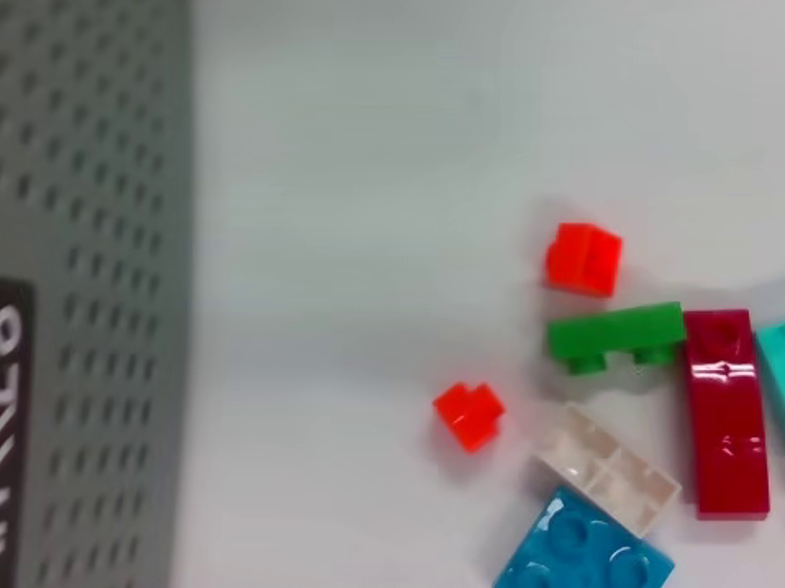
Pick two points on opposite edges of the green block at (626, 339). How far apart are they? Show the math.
True span ≈ 3.1 cm
Endpoints: (551, 350), (684, 331)
Apparent span = √((684 − 551)² + (350 − 331)²) = 134 px
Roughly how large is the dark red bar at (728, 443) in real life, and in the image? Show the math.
True span ≈ 4.8 cm
Endpoints: (719, 311), (734, 518)
Apparent span = √((734 − 719)² + (518 − 311)²) = 208 px
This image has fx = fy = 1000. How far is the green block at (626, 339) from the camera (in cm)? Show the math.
Distance from the camera = focal length × true span / apparent span = 1000 × 3.1 / 134 = 23.1 cm
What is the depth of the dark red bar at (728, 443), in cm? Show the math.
Distance from the camera = focal length × true span / apparent span = 1000 × 4.8 / 208 = 23.1 cm
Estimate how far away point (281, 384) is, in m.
0.272
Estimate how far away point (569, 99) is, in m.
0.269
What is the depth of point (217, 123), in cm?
29.2
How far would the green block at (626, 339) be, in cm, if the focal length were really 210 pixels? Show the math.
Distance from the camera = focal length × true span / apparent span = 210 × 3.1 / 134 = 4.9 cm
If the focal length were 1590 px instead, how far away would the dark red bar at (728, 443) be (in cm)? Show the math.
Distance from the camera = focal length × true span / apparent span = 1590 × 4.8 / 208 = 36.7 cm
